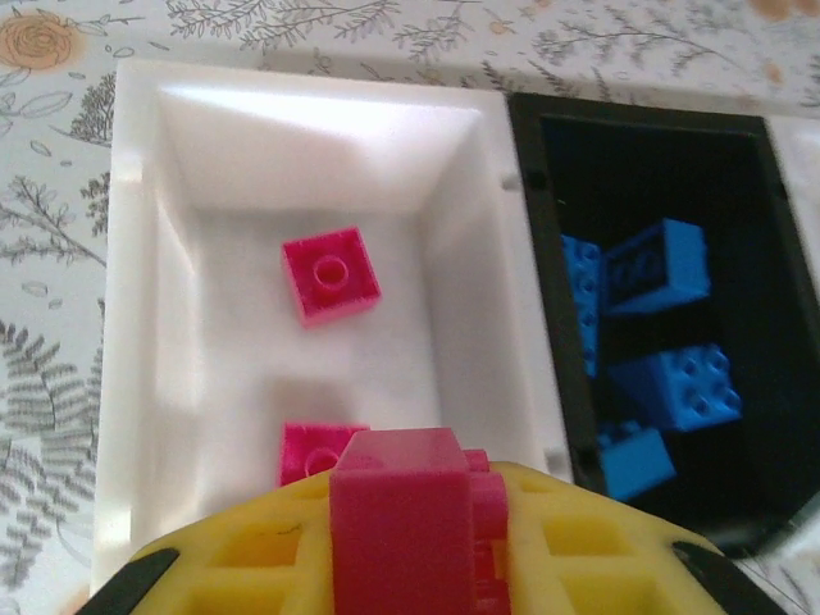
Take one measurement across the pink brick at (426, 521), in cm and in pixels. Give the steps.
True span ~ 2.5 cm
Edge pixels: (330, 523), (508, 520)
Apparent span = sqrt((508 - 330)**2 + (523 - 520)**2) = 178 px
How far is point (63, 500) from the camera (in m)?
0.17
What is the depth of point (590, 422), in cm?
14.9
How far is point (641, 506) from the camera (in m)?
0.20
